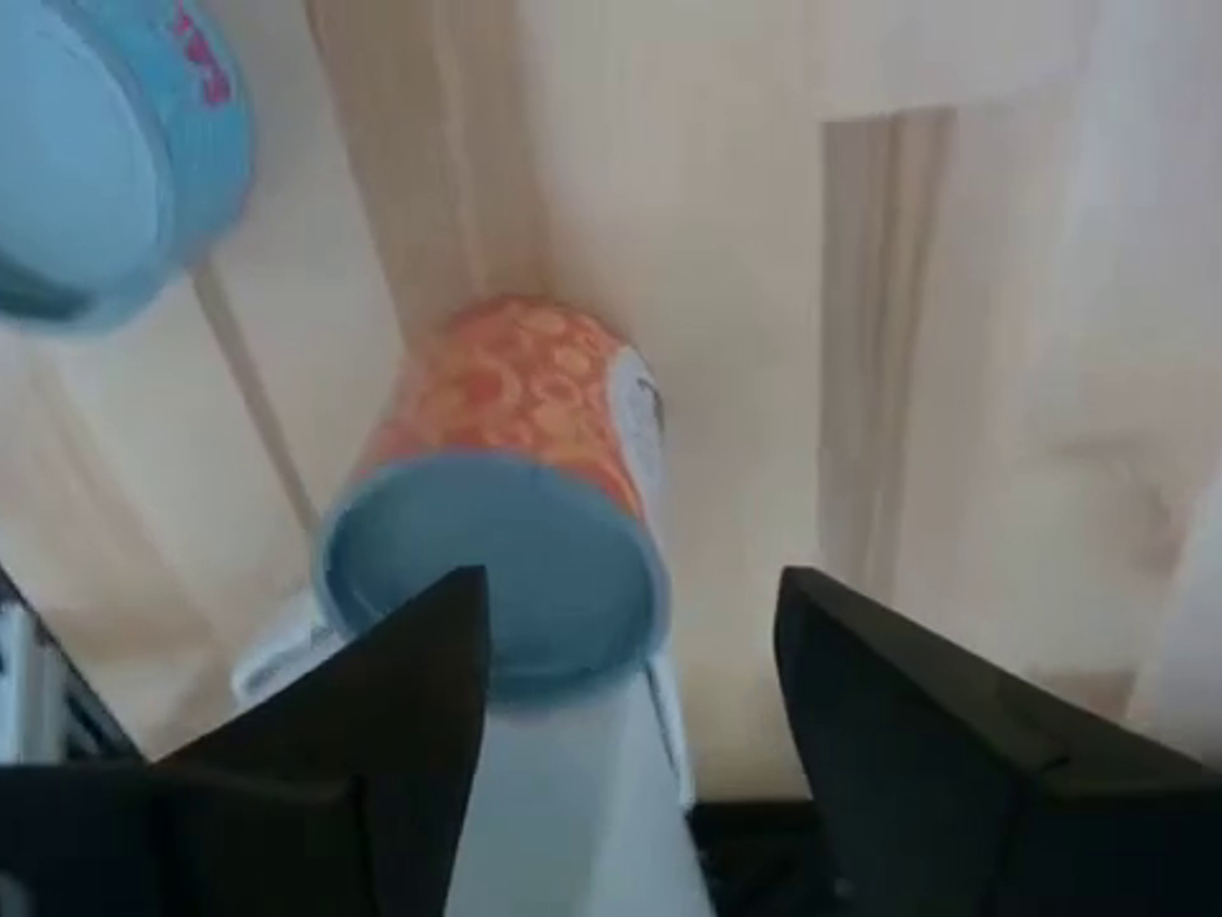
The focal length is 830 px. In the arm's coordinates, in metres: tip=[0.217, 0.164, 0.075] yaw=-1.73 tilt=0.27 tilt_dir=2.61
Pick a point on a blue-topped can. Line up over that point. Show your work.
Blue-topped can: at (3, 141)
Going straight down, the gripper lands at: (650, 324)
Error right in the image: about -0.115 m
Error up in the image: about 0.043 m
Image right, in the arm's axes = (cos(yaw), sin(yaw)) = (cos(-1.73), sin(-1.73)) = (-0.159, -0.987)
Image up, in the arm's axes = (-sin(yaw), cos(yaw)) = (0.987, -0.159)
Move = error right * image right + error up * image up = -0.115 * (-0.159, -0.987) + 0.043 * (0.987, -0.159) = (0.061, 0.107) m
Goal = tip + move = (0.217, 0.164) + (0.061, 0.107) = (0.278, 0.271) m
Distance to move = sqrt(0.061^2 + 0.107^2) = 0.123 m
Already lined up (within 0.02 m)? 0.123 >= 0.02, so no
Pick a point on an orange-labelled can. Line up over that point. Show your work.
Orange-labelled can: at (510, 510)
Going straight down, the gripper lands at: (650, 324)
Error right in the image: about -0.023 m
Error up in the image: about -0.009 m
Image right, in the arm's axes = (cos(yaw), sin(yaw)) = (cos(-1.73), sin(-1.73)) = (-0.159, -0.987)
Image up, in the arm's axes = (-sin(yaw), cos(yaw)) = (0.987, -0.159)
Move = error right * image right + error up * image up = -0.023 * (-0.159, -0.987) + (-0.009) * (0.987, -0.159) = (-0.005, 0.024) m
Goal = tip + move = (0.217, 0.164) + (-0.005, 0.024) = (0.212, 0.188) m
Distance to move = sqrt((-0.005)^2 + 0.024^2) = 0.025 m
Already lined up (within 0.02 m)? 0.025 >= 0.02, so no
